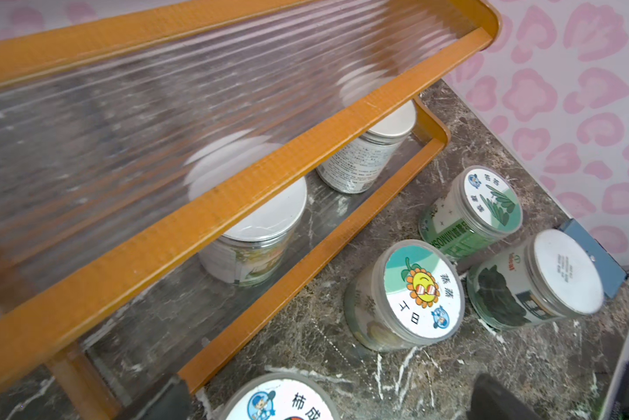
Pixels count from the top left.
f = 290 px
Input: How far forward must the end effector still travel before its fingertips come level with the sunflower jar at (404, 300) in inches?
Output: 5.0
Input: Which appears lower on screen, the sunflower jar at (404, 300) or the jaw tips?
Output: The jaw tips
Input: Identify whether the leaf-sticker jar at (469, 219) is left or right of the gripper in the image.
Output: right
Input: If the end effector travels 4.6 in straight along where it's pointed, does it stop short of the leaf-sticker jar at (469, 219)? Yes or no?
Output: Yes
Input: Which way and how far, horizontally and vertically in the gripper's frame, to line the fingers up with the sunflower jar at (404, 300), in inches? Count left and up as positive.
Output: -2.5, -3.0
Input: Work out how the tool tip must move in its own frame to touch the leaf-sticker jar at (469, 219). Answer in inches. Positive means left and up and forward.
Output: -6.1, -2.1, 8.8
